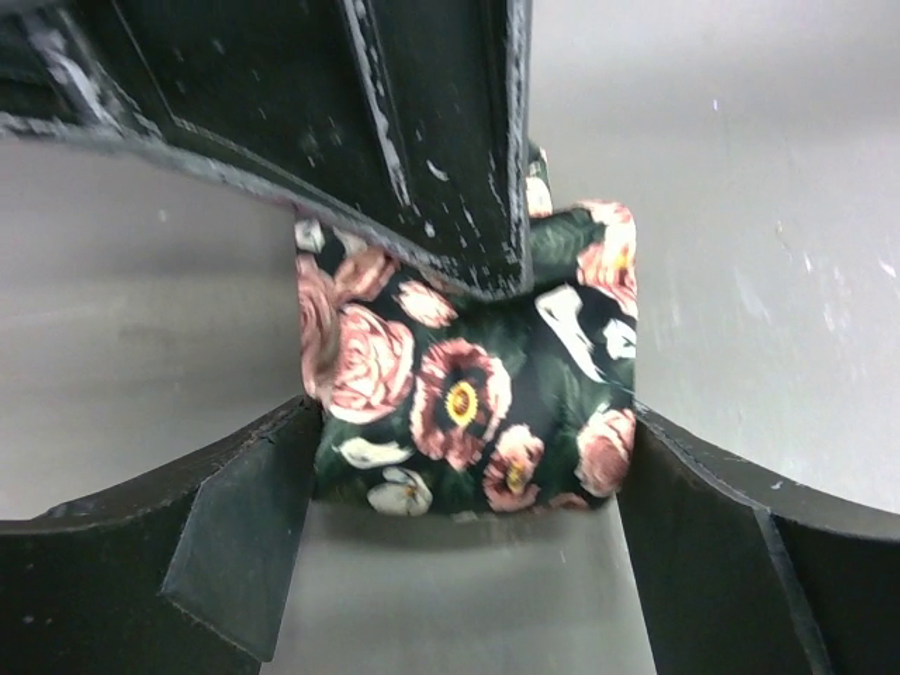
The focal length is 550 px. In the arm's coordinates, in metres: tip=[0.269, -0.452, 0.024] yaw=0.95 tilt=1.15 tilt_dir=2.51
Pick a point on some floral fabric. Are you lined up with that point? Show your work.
Floral fabric: at (470, 407)
Going straight down, the gripper lands at: (460, 409)
Offset right in the image ~ 0.001 m
Offset up in the image ~ -0.005 m
Image right, in the arm's axes = (cos(yaw), sin(yaw)) = (cos(0.95), sin(0.95)) = (0.582, 0.813)
Image up, in the arm's axes = (-sin(yaw), cos(yaw)) = (-0.813, 0.582)
Move = offset right * image right + offset up * image up = 0.001 * (0.582, 0.813) + (-0.005) * (-0.813, 0.582) = (0.005, -0.002) m
New position = tip + move = (0.269, -0.452) + (0.005, -0.002) = (0.274, -0.454) m
Length of the move = sqrt(0.005**2 + (-0.002)**2) = 0.005 m
Lined up (within 0.02 m)? 0.005 < 0.02, so yes
